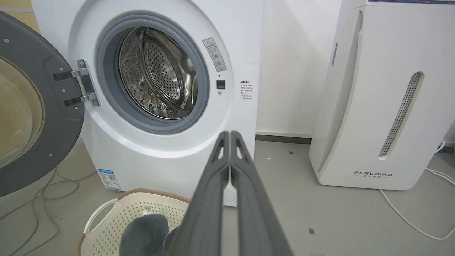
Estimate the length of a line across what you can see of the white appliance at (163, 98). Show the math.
True size ≈ 53.0 cm
Edges: (63, 98), (257, 98)
Size in pixels = 257 - 63 = 194 px
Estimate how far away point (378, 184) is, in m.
0.69
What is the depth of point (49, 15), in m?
0.43
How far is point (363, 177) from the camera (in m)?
0.69
